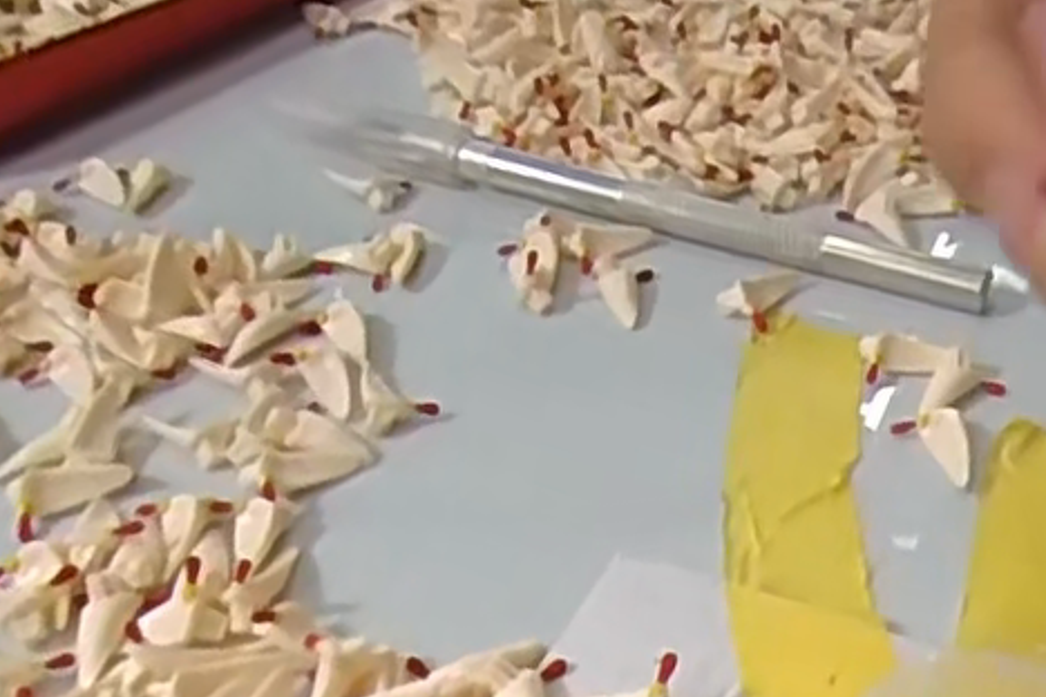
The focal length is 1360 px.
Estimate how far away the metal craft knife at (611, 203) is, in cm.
25.4
